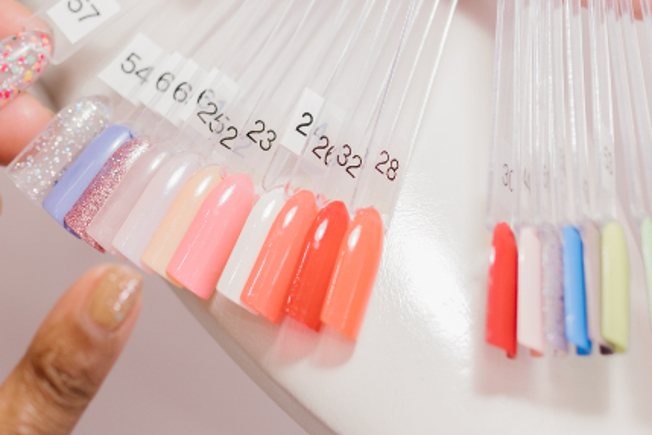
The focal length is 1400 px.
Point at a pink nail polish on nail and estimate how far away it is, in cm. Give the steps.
Pixel: (212, 236)
Edges: (184, 286), (245, 175)
Apparent span = √((245 - 184)² + (286 - 175)²) = 127 px
Physical span ≈ 2.5 cm
Distance = focal length × physical span / apparent span = 1400 × 2.5 / 127 = 27.6 cm
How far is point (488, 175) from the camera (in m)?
0.291
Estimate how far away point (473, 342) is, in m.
0.277
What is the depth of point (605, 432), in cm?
27.7
